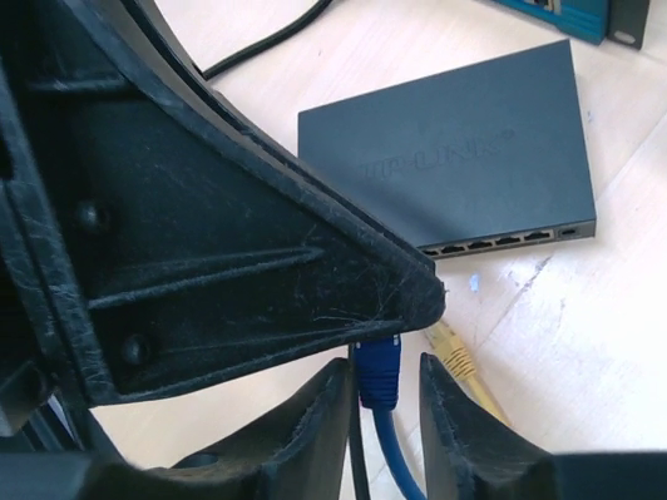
Which border of the image, right or left, is nearer to the yellow plug? right
Moving the small black box seen at (467, 159) away from the photo's centre by pulling: which side is the puller on, left or right? right
If the yellow plug were shoved to the right across the picture, would it head toward the middle or the edge? the edge
